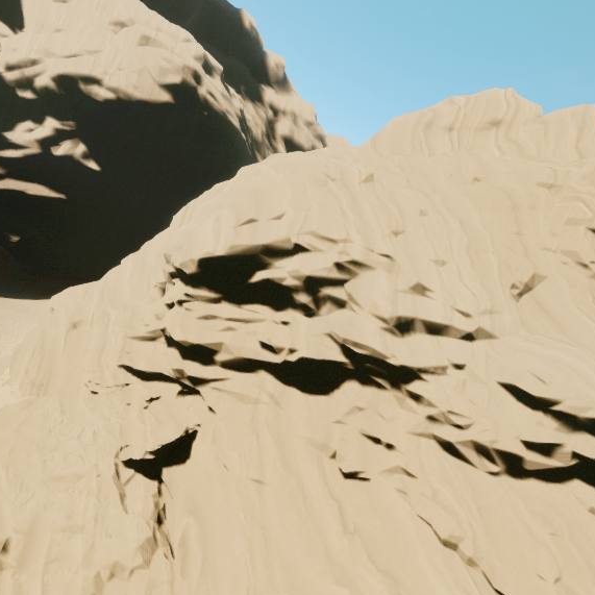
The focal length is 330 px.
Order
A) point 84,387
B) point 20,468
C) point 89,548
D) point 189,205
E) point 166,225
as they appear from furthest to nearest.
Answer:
point 166,225
point 189,205
point 84,387
point 20,468
point 89,548

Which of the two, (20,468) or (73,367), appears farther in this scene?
(73,367)

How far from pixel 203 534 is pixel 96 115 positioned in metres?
50.8

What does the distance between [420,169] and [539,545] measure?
19.2 metres

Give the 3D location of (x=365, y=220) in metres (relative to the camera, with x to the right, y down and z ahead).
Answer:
(3.12, -3.59, 15.66)

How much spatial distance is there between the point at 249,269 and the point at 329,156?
37.5 ft

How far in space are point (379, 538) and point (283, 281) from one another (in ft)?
36.4

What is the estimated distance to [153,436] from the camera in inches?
629

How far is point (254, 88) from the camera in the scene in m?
75.8

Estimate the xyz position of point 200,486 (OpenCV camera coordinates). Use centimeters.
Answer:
(-439, 850, 1484)

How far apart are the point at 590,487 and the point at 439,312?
27.1ft

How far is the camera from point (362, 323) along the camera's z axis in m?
14.7

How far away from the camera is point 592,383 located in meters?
12.7

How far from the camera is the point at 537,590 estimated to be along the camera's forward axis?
11.5m

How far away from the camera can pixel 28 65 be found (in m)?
40.1

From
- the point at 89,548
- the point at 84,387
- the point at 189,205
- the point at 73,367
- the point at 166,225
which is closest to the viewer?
the point at 89,548

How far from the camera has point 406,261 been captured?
1531 centimetres

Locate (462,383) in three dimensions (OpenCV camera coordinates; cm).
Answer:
(696, 367, 1442)

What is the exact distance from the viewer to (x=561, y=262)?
18.1 meters

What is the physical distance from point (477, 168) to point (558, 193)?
4.51m

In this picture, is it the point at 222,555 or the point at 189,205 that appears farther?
the point at 189,205

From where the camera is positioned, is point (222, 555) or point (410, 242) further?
point (410, 242)

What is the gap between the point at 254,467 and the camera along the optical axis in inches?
582
